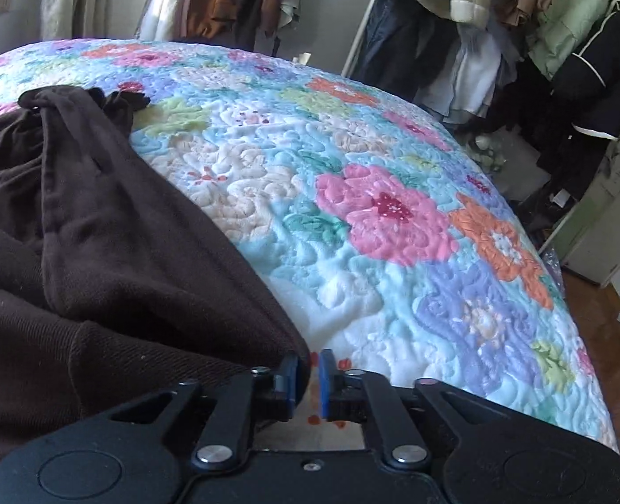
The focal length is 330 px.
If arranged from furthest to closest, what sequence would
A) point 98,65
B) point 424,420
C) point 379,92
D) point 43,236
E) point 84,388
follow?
point 379,92, point 98,65, point 43,236, point 84,388, point 424,420

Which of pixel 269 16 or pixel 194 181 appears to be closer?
pixel 194 181

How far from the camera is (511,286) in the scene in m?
0.31

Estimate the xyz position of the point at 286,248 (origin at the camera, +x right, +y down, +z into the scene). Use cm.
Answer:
(-1.8, -0.3, 25.4)

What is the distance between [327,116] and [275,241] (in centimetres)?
32.6

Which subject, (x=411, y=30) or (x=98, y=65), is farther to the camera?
(x=411, y=30)

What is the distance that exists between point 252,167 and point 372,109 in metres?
0.41

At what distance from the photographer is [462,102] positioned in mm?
1105

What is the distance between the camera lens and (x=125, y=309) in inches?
5.51

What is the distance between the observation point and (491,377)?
21.3cm

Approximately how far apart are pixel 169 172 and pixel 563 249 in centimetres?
249.9

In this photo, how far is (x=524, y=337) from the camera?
25.8 centimetres

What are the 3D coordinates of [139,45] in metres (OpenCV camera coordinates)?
(-0.440, -0.555, 0.657)

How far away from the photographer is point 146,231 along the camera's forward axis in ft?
0.64

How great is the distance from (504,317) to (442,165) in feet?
0.99

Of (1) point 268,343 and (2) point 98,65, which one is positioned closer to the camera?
(1) point 268,343

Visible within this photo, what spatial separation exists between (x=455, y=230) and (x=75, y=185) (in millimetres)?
373

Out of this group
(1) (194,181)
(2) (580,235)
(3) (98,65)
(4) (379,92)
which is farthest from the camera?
(2) (580,235)

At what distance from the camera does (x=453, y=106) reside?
1.11 meters

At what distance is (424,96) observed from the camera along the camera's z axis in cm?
114.8

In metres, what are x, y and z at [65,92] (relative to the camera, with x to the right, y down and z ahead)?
(-0.269, -0.186, 0.261)

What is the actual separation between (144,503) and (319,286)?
0.20m

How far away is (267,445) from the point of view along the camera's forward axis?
0.15 metres
